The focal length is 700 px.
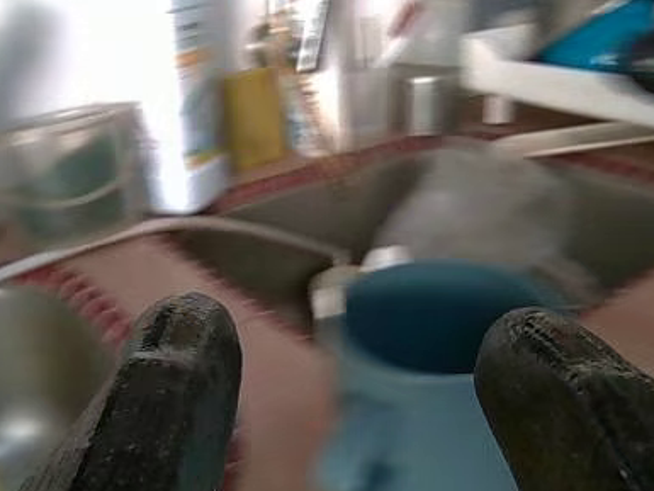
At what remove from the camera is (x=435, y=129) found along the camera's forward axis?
2.566 feet

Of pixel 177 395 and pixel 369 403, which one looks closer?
pixel 177 395

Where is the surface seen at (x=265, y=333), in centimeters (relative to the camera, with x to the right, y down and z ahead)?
(-3.7, 5.4, 41.1)

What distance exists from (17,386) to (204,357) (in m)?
0.501

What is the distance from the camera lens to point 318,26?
2.087ft

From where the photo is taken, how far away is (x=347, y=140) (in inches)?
28.12

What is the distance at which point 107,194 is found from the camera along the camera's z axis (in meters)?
0.507

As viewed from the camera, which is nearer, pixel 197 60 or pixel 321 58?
pixel 197 60

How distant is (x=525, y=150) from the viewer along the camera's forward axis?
69.3 cm

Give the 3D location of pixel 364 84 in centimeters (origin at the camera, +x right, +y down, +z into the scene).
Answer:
(3.8, -16.7, 71.9)

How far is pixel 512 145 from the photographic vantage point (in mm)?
706

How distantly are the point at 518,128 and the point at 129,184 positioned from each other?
0.454m

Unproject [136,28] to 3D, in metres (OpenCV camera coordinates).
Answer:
(-0.144, -0.164, 0.521)

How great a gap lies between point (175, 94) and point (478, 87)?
371mm

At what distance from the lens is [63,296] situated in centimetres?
47.9

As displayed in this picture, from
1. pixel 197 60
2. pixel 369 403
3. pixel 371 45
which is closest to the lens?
pixel 369 403

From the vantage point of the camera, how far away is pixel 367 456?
206 mm

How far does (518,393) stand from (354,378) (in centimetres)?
13.1

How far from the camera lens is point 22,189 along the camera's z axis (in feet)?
1.564

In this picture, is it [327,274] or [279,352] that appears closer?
[279,352]

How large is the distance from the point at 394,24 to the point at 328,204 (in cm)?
21.2

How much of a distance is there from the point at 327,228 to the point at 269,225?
7.7 cm

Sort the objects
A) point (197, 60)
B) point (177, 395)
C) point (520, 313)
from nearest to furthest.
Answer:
point (177, 395)
point (520, 313)
point (197, 60)
